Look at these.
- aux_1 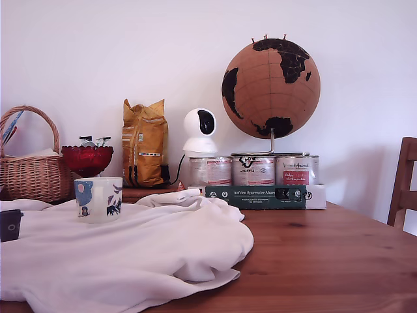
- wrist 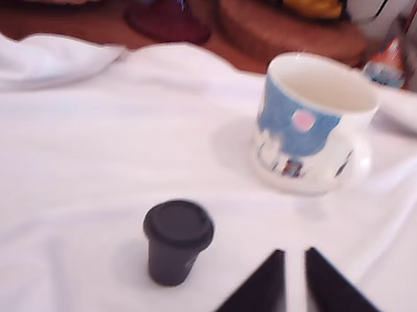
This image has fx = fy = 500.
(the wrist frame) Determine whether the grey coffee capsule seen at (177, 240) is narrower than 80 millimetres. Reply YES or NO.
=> YES
